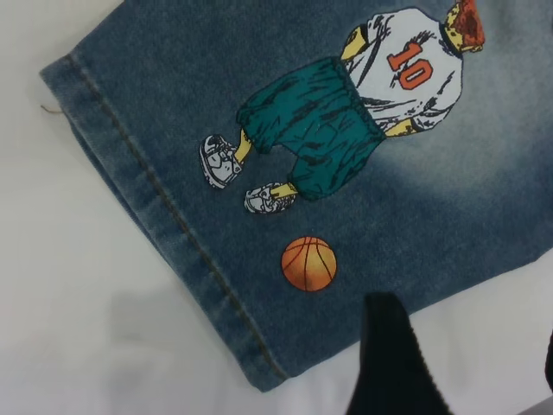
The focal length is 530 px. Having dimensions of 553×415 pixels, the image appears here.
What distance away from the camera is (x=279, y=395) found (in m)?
0.282

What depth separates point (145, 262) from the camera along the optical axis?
0.266m

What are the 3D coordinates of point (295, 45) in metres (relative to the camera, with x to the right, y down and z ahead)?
(0.006, -0.081, 0.257)

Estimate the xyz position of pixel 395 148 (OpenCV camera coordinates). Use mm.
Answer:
(57, -33, 269)

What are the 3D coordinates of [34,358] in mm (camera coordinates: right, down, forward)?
(-120, 71, 261)

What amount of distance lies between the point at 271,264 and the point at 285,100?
0.268 feet

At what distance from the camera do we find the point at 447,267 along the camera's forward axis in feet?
0.904

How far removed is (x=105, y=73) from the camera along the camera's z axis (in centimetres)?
24.7

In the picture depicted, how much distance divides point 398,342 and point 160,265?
18.7 cm

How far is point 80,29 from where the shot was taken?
25.6 cm

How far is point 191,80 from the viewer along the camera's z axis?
25.6 centimetres

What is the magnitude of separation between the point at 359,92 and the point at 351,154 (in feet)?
0.101

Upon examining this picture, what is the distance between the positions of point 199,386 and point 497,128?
0.205 m

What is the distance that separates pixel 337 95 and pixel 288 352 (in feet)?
0.430

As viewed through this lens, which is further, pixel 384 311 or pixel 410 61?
pixel 410 61

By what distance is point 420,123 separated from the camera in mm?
270

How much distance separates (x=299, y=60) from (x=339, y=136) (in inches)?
1.64

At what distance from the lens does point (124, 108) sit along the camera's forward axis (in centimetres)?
25.1

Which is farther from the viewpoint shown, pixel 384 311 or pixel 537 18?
pixel 537 18

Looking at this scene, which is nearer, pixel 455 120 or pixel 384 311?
pixel 384 311

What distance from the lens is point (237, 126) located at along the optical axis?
10.23 inches
